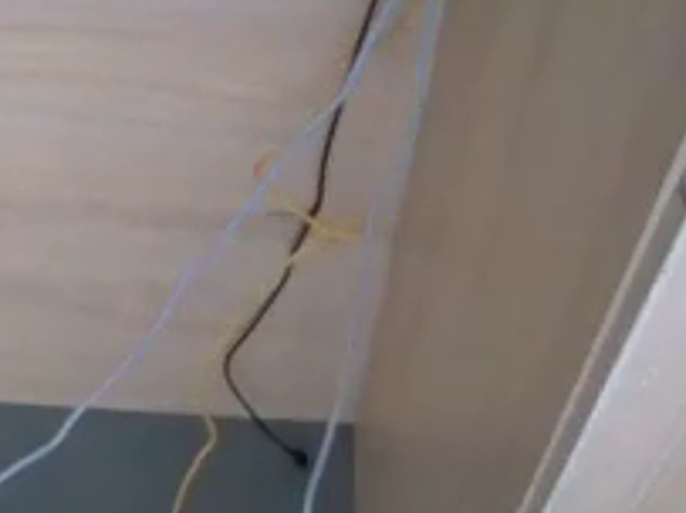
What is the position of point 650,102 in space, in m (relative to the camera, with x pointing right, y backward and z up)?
(0.131, -0.488, 0.064)

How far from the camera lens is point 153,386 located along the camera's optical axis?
1.305 metres

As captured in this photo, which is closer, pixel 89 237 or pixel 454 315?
pixel 454 315

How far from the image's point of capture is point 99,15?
952 mm

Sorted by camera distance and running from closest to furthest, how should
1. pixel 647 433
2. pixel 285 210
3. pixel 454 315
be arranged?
1. pixel 647 433
2. pixel 454 315
3. pixel 285 210

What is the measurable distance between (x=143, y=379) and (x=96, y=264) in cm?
18.9

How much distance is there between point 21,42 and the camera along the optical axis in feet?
3.186

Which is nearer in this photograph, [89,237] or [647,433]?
[647,433]

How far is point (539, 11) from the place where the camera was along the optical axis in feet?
2.191

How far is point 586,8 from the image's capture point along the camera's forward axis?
0.583 metres

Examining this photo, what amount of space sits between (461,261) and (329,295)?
0.389 m

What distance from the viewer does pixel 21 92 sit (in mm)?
1010

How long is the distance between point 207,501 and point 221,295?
0.247 meters

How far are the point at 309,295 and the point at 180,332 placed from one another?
6.17 inches

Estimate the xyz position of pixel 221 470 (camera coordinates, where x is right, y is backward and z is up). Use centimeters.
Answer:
(-13.8, -129.0, -24.9)

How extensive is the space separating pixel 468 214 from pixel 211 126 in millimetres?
322

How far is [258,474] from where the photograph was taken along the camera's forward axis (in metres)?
1.291

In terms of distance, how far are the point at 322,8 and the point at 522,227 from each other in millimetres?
362

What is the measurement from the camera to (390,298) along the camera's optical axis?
110.4cm

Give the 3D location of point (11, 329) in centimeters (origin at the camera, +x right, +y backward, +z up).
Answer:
(-36.6, -123.9, -8.3)

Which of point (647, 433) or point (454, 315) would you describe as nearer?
point (647, 433)

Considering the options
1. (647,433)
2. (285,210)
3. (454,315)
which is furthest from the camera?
(285,210)

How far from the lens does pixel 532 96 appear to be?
663 millimetres
